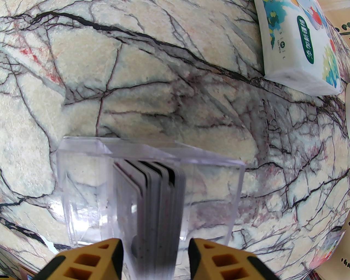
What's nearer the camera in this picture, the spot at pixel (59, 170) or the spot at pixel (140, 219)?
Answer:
spot at pixel (140, 219)
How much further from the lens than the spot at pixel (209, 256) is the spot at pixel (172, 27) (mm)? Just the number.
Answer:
68
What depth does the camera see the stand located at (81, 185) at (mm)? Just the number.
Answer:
141
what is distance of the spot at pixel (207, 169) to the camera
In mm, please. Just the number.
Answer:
148
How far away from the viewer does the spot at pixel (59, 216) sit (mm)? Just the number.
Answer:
142
